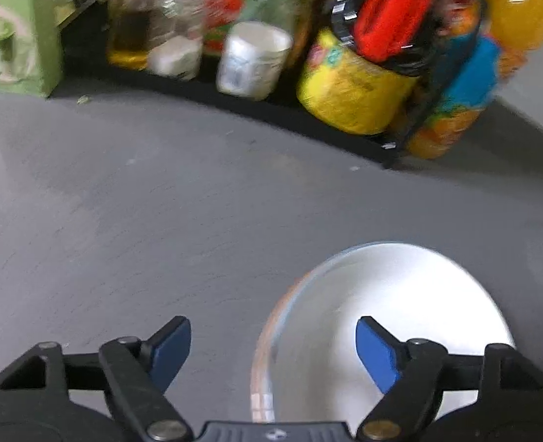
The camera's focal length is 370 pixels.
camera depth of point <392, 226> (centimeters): 32.3
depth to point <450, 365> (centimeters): 8.4
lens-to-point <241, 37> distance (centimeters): 29.5
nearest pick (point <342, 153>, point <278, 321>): point <278, 321>
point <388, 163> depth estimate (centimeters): 35.2
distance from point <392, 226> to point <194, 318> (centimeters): 19.6
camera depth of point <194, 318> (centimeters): 23.1
